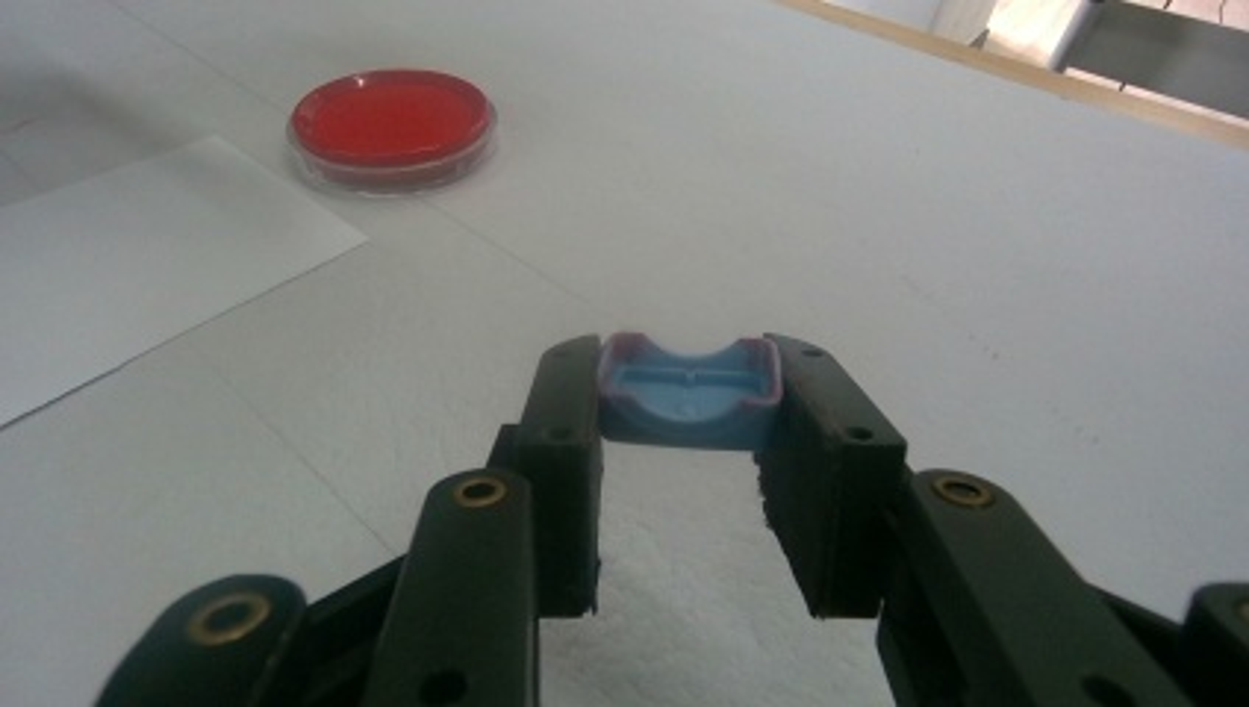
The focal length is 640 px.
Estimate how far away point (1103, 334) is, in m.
0.210
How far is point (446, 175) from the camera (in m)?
0.244
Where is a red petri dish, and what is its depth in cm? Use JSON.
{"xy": [393, 128], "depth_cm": 24.8}
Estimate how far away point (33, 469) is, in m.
0.152
